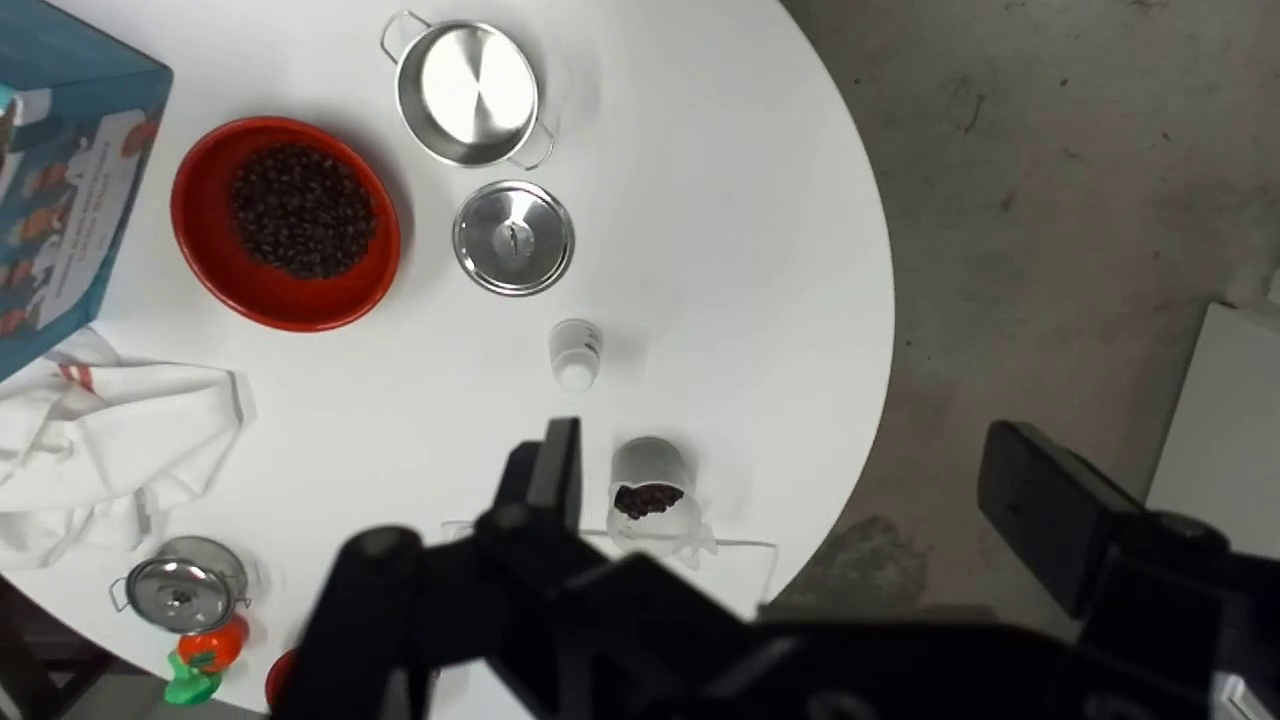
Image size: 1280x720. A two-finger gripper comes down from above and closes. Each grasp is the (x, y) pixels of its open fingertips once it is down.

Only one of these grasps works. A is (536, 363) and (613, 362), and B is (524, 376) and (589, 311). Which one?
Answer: A

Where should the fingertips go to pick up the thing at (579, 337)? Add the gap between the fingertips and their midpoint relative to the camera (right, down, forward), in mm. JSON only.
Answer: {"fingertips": [[540, 353], [609, 359]], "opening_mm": 57, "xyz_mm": [-54, -4, 610]}

